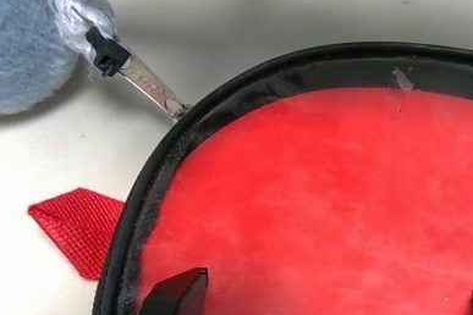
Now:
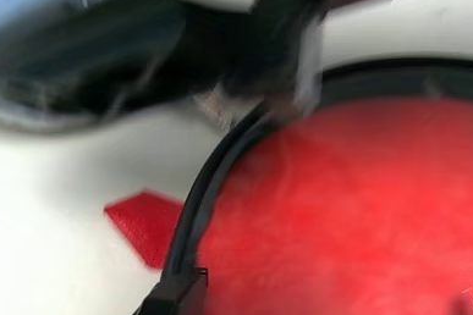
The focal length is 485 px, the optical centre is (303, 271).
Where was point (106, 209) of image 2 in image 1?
[33, 210]
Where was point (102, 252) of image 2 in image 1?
[28, 258]
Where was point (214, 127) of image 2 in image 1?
[162, 118]
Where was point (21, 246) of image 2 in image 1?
out of view
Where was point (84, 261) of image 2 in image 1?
[7, 270]
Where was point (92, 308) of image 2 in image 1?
out of view
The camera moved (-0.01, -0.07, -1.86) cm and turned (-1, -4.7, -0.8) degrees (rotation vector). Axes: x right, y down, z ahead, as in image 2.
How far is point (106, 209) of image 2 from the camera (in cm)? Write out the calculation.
Match in image 1: (33, 210)
Lens distortion: small
Corrected for the turn = (33, 210) rotated by (1, 4.7, 0.8) degrees = (83, 201)
Disparity in x = 83 − 106 = -23 px
Pixels from centre = 83 − 303 = -220 px
Depth = (focal length × move right − pixels from centre × move ahead) / disparity = (485 × (-0.01) − (-220) × (-1.86)) / (-23) = (-4.85 − 409.2) / (-23) = -414.05 / (-23) = 18.0 cm
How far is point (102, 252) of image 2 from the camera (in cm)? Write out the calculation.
Match in image 1: (28, 258)
Lens distortion: small
Corrected for the turn = (28, 258) rotated by (1, 4.7, 0.8) degrees = (78, 247)
Disparity in x = 78 − 102 = -24 px
Pixels from centre = 78 − 303 = -225 px
Depth = (focal length × move right − pixels from centre × move ahead) / disparity = (485 × (-0.01) − (-225) × (-1.86)) / (-24) = (-4.85 − 418.5) / (-24) = -423.35 / (-24) = 17.6 cm
